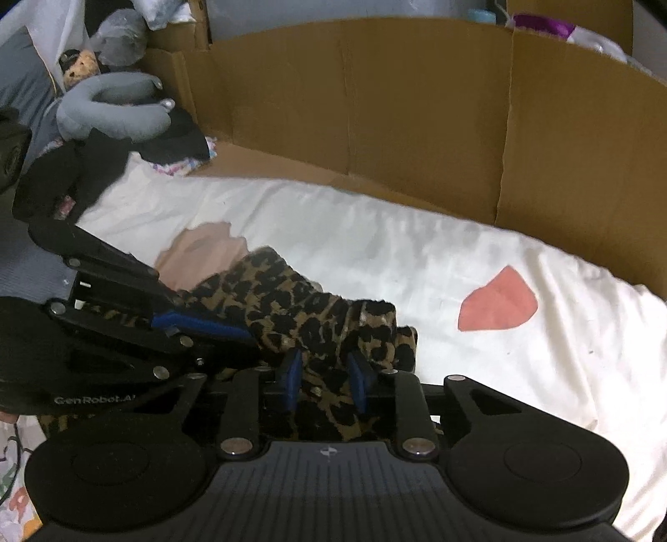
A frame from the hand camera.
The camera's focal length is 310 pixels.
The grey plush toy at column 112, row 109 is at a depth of 40 cm.
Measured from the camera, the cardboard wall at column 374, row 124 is 34 cm away.
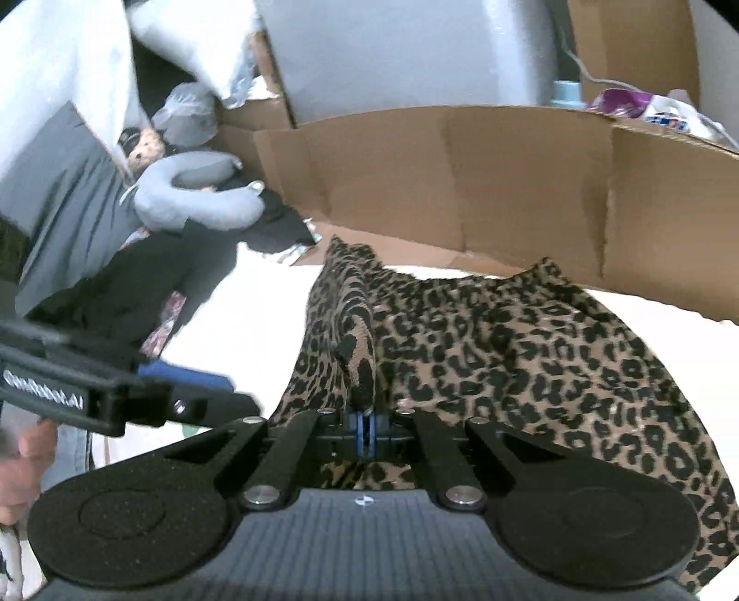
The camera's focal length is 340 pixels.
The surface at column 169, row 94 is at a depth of 56 cm.
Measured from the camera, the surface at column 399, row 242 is 56 cm away.
